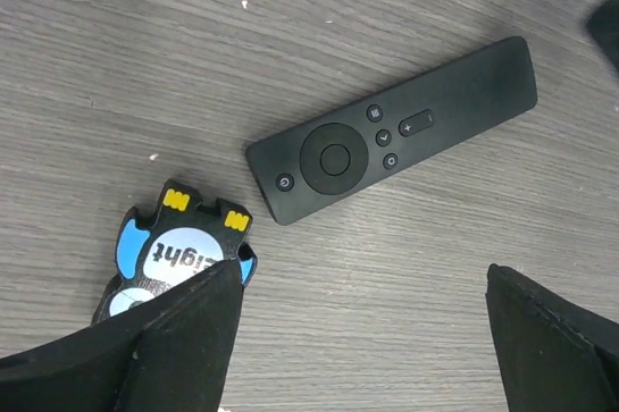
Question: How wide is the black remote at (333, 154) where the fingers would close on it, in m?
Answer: About 0.037 m

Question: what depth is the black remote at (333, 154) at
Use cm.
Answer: About 21.7 cm

